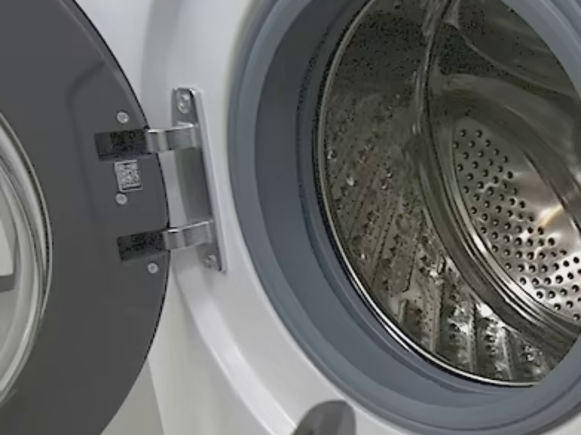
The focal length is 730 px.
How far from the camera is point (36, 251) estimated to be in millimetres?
556

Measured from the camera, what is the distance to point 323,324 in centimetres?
58.9

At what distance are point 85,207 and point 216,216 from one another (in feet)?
0.32

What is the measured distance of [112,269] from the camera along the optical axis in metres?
0.59

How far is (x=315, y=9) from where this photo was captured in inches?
20.51

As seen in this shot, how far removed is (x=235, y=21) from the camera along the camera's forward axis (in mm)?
557

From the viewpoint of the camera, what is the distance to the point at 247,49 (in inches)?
21.73

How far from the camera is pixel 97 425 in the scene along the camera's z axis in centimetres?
59.4

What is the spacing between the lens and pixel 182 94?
0.61 m

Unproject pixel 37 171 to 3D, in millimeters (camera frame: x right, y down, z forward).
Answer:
(-163, -26, 552)

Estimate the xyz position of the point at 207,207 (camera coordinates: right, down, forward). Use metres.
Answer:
(-0.064, -0.006, 0.623)

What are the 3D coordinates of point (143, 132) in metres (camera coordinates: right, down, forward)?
(-0.103, -0.058, 0.593)

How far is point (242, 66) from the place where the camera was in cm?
56.0
